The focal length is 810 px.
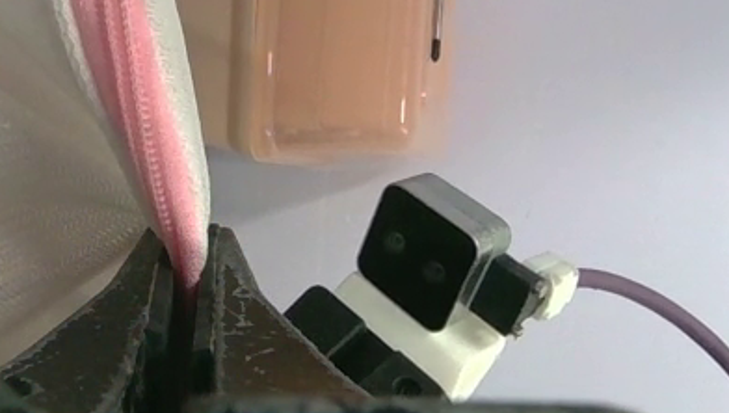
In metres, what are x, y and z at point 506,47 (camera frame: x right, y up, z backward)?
(0.122, 0.141, -0.727)

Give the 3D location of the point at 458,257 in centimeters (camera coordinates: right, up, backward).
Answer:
(2.9, -1.6, -27.3)

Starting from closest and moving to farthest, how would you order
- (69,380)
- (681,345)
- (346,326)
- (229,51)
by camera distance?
(69,380) → (346,326) → (229,51) → (681,345)

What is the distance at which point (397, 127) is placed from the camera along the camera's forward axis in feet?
1.72

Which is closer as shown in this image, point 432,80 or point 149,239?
point 149,239

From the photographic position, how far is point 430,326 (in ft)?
0.92

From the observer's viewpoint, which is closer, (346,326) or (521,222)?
(346,326)

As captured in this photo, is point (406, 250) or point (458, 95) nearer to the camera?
point (406, 250)

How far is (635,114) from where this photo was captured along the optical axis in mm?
709

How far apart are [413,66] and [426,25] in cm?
2.9

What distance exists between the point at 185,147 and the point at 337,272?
0.63 m

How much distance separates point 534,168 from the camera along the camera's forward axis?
2.366 ft

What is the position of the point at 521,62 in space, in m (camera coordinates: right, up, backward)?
(0.134, 0.127, -0.725)

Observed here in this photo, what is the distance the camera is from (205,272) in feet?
0.37

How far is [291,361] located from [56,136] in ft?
0.28

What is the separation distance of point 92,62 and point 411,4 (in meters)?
0.42

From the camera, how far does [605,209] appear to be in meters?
0.71

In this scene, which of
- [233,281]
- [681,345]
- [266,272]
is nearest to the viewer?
[233,281]

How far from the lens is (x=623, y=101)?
2.333ft

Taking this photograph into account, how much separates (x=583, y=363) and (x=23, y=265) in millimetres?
620

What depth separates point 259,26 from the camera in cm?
52.3

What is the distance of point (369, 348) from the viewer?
0.27m

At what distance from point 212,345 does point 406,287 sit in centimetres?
19.8
